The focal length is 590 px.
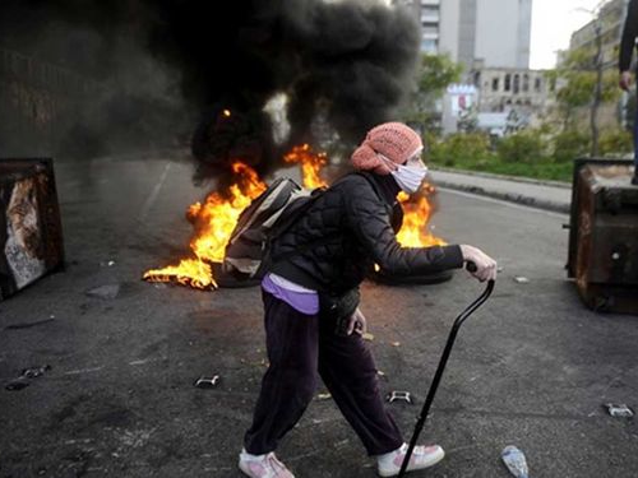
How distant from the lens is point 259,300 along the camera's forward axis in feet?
18.5

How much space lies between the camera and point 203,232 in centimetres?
706

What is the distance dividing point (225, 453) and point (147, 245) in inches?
222

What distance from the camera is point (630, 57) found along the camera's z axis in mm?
5477

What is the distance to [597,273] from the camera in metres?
4.86

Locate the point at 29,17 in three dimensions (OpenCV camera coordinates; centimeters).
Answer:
(-643, -495, 1349)

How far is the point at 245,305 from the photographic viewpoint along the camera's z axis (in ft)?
17.9

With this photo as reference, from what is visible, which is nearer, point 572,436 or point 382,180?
point 382,180

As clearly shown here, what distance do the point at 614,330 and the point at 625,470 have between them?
213 cm

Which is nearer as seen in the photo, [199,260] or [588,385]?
[588,385]

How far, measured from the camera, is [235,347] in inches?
175

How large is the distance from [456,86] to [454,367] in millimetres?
48904

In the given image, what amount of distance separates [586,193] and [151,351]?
4034 mm

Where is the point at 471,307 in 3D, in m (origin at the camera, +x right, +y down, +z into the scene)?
(0.64, 0.29, 2.43)

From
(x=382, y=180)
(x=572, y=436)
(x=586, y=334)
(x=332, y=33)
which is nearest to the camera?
(x=382, y=180)

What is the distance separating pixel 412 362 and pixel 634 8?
401 centimetres

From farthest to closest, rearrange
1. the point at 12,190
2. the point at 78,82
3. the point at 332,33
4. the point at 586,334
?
the point at 78,82 > the point at 332,33 > the point at 12,190 > the point at 586,334

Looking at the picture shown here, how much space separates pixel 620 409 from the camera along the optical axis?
11.0ft

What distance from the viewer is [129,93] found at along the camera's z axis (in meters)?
21.7

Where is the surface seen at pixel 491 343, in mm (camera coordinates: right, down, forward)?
(1340, 811, 4476)

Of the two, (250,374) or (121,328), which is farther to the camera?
(121,328)

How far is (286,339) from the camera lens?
2528 mm

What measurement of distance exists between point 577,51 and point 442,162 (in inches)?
246
